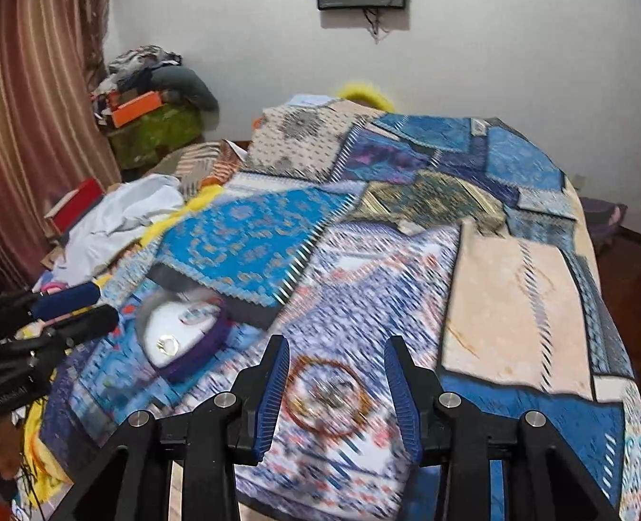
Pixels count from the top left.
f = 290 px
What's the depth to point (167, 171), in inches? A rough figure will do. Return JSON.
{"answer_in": 41}

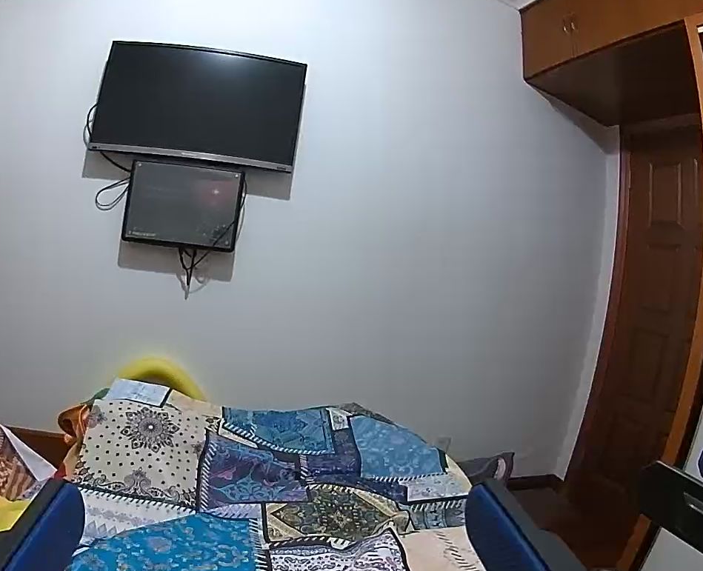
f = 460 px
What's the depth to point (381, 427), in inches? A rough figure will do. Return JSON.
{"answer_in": 40}

